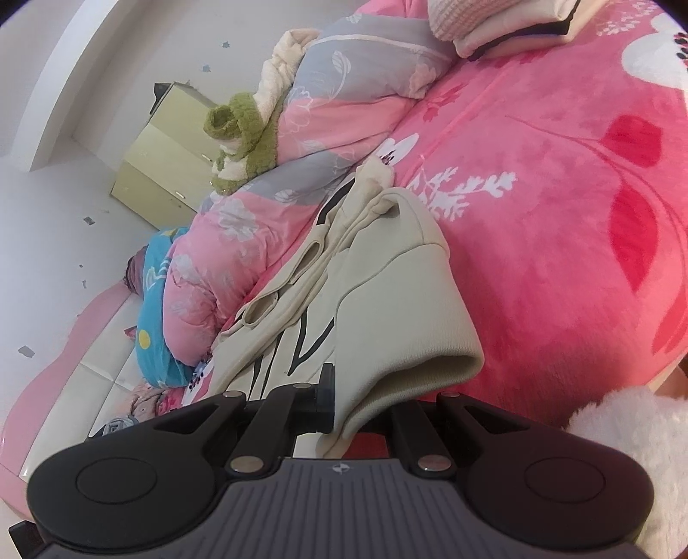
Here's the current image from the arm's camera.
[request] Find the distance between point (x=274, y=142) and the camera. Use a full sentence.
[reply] Point (x=274, y=142) lies at roughly 601 millimeters from the camera.
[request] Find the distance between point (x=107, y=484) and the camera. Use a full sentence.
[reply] Point (x=107, y=484) lies at roughly 40 millimeters from the camera.
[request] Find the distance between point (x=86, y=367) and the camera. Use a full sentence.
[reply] Point (x=86, y=367) lies at roughly 1070 millimeters from the camera.
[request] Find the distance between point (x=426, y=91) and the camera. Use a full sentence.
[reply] Point (x=426, y=91) lies at roughly 581 millimeters from the camera.
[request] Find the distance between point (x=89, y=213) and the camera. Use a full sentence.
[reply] Point (x=89, y=213) lies at roughly 1788 millimeters from the camera.
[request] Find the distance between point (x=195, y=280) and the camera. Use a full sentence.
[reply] Point (x=195, y=280) lies at roughly 735 millimeters from the camera.
